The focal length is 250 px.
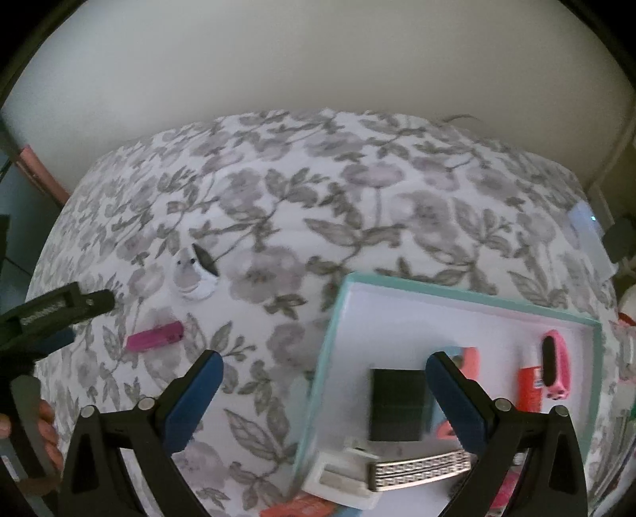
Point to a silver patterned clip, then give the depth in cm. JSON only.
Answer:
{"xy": [417, 469], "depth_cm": 11.3}

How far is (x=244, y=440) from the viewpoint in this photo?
0.531 ft

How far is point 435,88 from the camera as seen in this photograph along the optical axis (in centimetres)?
26.5

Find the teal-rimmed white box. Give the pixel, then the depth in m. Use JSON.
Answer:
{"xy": [338, 318], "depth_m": 0.171}

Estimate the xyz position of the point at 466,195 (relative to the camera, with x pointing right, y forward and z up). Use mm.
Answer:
(162, 228, 95)

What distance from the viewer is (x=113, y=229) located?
28.5cm

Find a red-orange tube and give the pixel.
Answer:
(531, 388)

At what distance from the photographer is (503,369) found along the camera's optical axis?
155 mm

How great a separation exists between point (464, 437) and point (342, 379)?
0.383 ft

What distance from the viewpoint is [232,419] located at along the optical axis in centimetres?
16.9

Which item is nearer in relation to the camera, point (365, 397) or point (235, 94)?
point (365, 397)

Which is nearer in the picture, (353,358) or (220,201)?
(353,358)

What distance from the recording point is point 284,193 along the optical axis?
0.825ft

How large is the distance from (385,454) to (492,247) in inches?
8.36

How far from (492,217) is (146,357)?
15.61 inches

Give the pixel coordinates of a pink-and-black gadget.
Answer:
(555, 366)

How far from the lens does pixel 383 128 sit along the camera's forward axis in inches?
11.25

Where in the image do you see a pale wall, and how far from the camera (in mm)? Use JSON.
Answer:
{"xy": [318, 72], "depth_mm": 288}

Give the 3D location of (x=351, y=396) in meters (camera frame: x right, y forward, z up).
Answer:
(0.022, 0.166, -0.086)

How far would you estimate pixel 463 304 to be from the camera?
17.3cm

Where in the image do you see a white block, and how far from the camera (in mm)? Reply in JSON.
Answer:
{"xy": [342, 481], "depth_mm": 120}

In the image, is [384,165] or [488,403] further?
[384,165]

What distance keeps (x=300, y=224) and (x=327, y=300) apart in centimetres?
8.1
